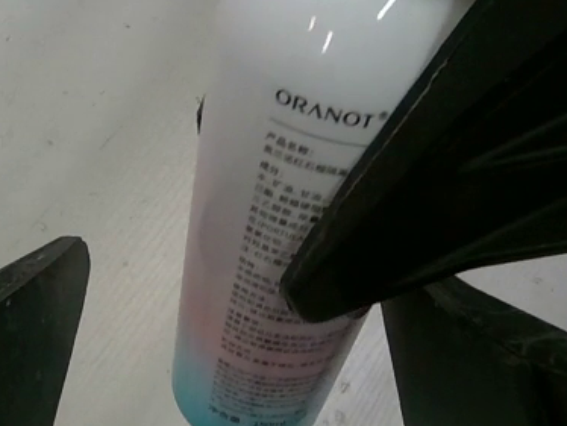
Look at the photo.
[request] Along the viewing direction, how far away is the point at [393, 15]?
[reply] 8.1 centimeters
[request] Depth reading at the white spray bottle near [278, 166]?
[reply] 9.3 centimeters
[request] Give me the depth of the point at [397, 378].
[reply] 13.3 centimeters
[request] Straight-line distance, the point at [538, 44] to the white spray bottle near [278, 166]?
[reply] 4.1 centimeters
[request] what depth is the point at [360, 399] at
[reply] 31.5 centimeters
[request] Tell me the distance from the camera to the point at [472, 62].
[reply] 7.5 centimeters
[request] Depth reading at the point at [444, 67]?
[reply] 7.8 centimeters
